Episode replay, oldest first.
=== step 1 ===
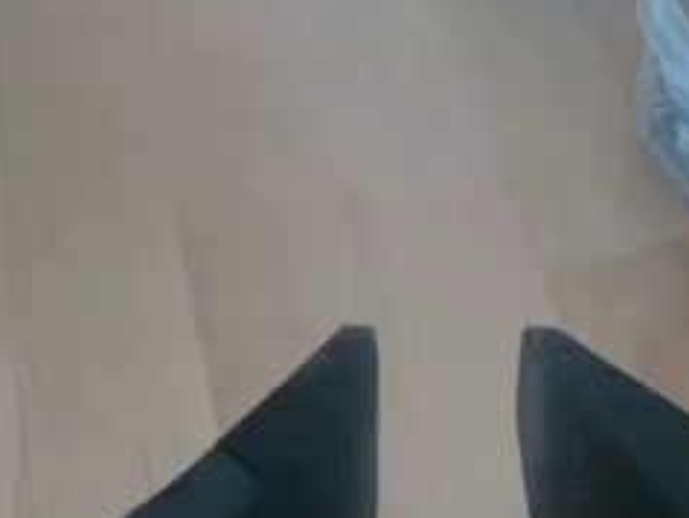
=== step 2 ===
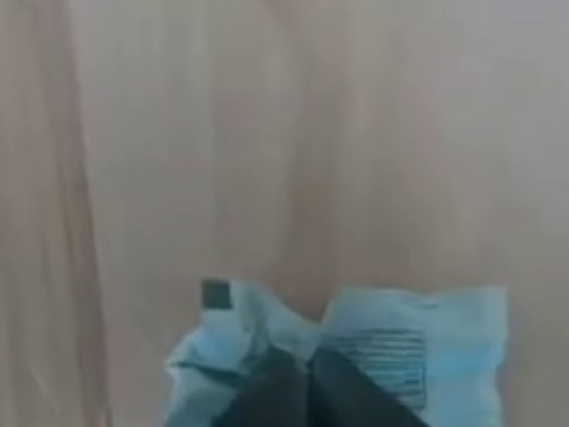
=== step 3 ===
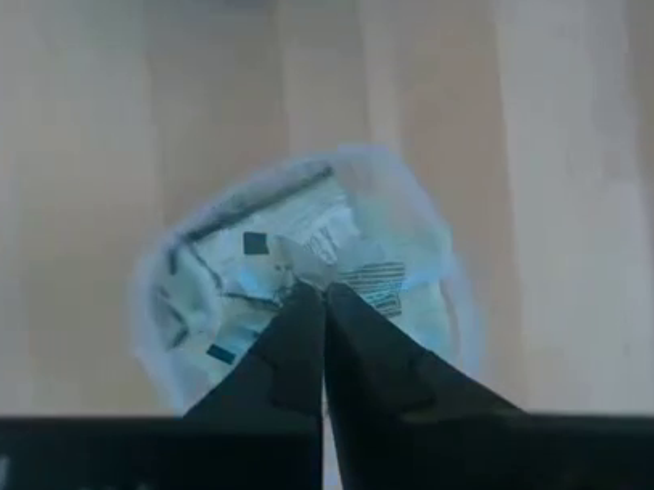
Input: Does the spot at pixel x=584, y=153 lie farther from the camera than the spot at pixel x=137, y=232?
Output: Yes
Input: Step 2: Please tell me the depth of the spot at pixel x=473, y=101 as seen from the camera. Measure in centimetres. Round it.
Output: Approx. 11 centimetres
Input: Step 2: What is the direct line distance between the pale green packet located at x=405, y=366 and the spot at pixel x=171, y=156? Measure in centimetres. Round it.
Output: Approx. 5 centimetres
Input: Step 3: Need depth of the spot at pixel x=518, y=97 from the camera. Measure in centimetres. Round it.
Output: Approx. 23 centimetres
